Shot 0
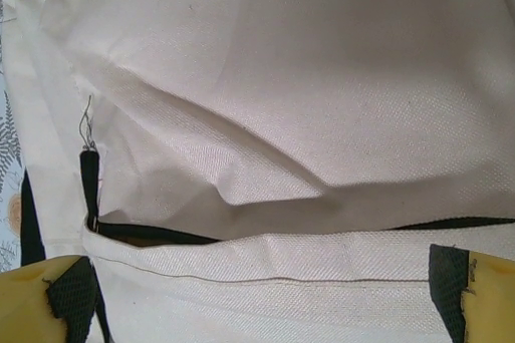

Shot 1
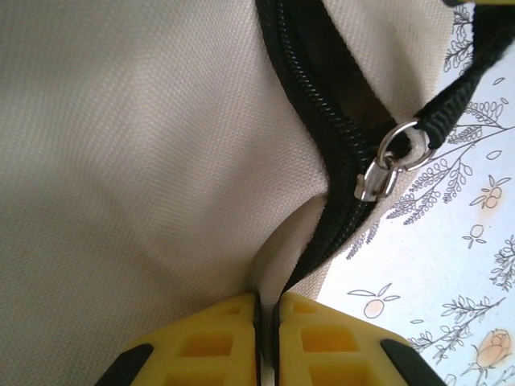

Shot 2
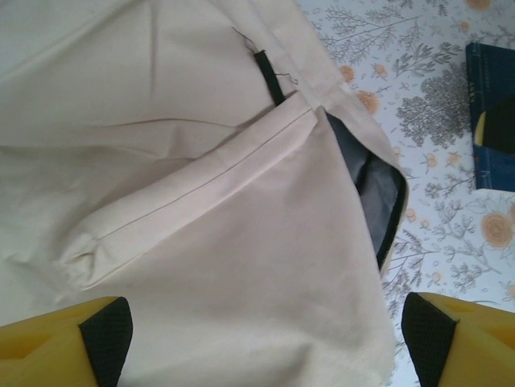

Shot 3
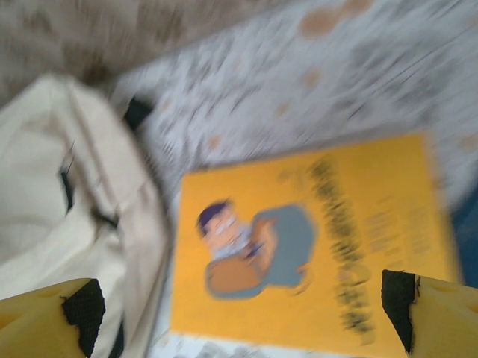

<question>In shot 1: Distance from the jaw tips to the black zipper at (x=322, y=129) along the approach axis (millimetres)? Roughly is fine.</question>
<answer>19 mm</answer>
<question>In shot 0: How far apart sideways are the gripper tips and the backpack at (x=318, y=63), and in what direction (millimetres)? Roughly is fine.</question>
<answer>right: 22 mm</answer>
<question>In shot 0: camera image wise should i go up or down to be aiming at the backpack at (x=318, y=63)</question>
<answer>up</answer>
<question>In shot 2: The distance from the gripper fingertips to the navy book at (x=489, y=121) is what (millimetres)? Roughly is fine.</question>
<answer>323 mm</answer>
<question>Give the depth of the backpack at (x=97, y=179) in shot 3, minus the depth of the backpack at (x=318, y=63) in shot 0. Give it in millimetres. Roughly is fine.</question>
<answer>167 mm</answer>
